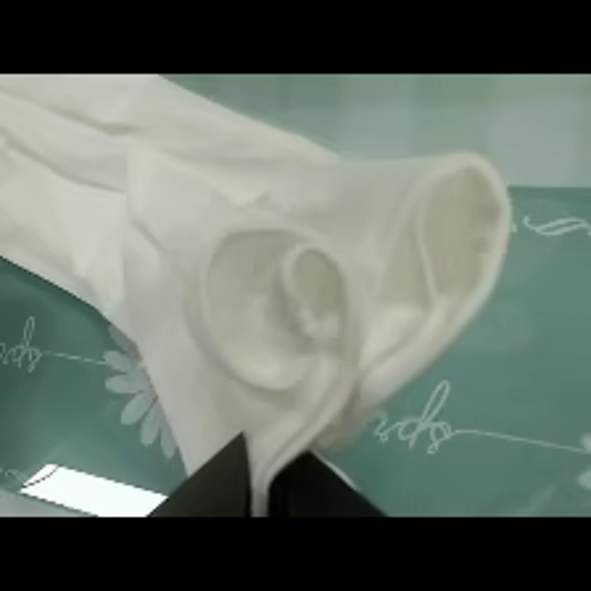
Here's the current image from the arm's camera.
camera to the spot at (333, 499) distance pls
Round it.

0.14 m

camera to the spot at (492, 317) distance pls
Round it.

0.33 m

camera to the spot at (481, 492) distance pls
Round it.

0.35 m

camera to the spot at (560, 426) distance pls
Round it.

0.33 m

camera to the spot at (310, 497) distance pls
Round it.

0.14 m

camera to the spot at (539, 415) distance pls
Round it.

0.33 m

